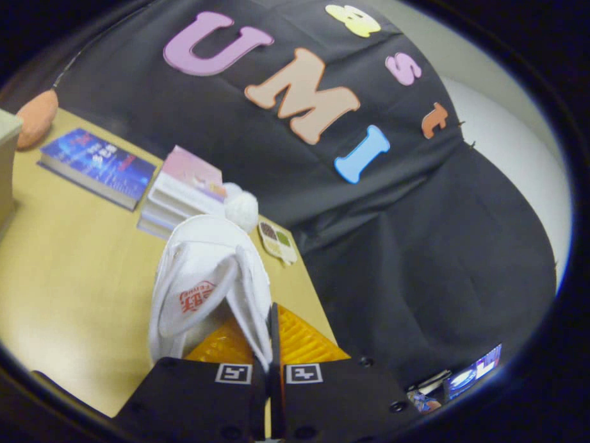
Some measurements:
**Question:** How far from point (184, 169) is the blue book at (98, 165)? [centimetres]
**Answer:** 20.9

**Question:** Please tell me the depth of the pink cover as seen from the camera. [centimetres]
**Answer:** 36.5

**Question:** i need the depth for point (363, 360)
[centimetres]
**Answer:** 6.5

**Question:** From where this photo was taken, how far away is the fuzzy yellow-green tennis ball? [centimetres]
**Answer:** Not in the image

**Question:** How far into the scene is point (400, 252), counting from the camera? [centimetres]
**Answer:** 96.8

